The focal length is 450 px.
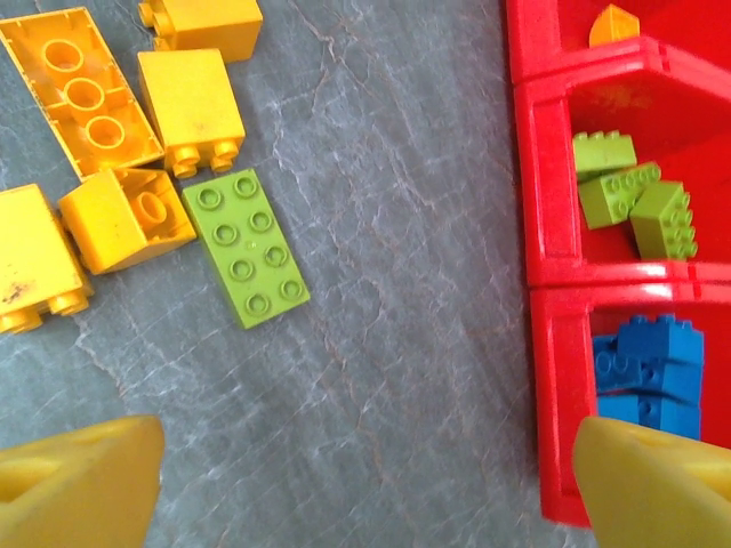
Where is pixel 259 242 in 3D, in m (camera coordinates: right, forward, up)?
(-0.047, 0.191, 0.012)

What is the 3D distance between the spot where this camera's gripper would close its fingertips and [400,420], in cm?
14.3

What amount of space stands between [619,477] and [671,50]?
257 mm

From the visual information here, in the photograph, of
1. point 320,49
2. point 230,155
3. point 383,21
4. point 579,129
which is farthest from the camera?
point 579,129

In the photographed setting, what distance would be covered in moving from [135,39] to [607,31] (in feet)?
1.007

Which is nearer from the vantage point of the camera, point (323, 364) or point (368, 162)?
point (323, 364)

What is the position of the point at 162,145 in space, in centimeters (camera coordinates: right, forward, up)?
(-8.2, 17.4, 4.9)

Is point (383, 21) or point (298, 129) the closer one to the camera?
point (298, 129)

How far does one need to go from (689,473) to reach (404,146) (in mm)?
215

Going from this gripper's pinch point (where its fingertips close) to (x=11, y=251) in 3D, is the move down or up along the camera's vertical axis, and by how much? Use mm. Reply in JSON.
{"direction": "up", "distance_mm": 41}

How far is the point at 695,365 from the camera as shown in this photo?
262 millimetres

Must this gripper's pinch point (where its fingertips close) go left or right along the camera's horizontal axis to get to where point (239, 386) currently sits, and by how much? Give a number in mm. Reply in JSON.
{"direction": "left", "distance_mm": 59}

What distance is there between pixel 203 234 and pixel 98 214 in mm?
38

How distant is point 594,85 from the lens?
0.243 metres

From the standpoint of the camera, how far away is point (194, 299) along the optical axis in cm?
19.5

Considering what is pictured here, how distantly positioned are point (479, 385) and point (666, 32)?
1.049ft

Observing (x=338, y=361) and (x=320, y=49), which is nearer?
(x=338, y=361)

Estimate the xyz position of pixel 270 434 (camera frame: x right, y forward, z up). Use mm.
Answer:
(-45, 201, -74)

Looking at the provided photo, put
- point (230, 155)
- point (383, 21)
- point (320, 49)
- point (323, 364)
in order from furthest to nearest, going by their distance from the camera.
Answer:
1. point (383, 21)
2. point (320, 49)
3. point (323, 364)
4. point (230, 155)

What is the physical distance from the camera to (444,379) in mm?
244

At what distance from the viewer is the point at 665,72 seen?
236 mm

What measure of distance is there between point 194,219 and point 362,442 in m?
0.131

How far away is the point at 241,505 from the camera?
19.1cm

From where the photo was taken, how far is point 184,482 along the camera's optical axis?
18.3cm

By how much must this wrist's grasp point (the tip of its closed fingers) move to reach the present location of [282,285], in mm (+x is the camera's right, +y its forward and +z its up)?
(-38, 97, 28)

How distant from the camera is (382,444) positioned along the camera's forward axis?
223mm

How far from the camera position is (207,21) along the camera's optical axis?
183mm
